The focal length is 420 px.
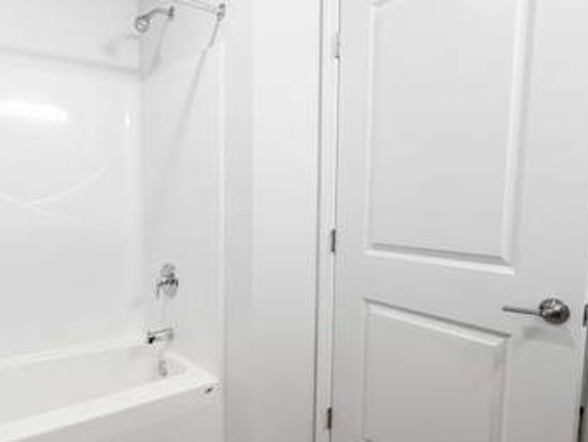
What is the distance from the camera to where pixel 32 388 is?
1822 millimetres

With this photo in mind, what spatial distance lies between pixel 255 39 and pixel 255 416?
145 centimetres

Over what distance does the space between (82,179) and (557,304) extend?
201 cm

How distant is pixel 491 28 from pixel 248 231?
3.17 feet

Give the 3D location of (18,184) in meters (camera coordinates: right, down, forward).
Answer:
(-1.35, -0.18, 1.85)

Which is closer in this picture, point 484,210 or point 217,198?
point 484,210

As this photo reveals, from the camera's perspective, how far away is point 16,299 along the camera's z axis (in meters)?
1.86

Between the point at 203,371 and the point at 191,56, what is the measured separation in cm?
143

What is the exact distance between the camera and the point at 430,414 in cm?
151

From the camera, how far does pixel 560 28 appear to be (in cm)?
122

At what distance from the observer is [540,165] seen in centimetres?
126

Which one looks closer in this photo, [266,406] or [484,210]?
[484,210]

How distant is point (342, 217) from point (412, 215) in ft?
0.97

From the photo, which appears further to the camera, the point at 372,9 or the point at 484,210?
the point at 372,9

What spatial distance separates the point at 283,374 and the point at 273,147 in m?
0.92

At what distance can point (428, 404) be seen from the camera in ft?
4.96

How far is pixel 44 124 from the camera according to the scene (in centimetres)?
192

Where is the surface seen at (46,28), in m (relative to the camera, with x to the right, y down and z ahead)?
(-1.24, -0.95, 1.93)

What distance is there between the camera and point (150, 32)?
218 cm

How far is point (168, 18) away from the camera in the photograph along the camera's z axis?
202cm

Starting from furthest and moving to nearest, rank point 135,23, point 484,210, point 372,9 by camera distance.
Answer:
point 135,23 → point 372,9 → point 484,210

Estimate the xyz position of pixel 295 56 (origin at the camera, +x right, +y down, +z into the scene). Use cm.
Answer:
(-2, -63, 169)

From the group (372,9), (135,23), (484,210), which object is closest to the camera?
(484,210)
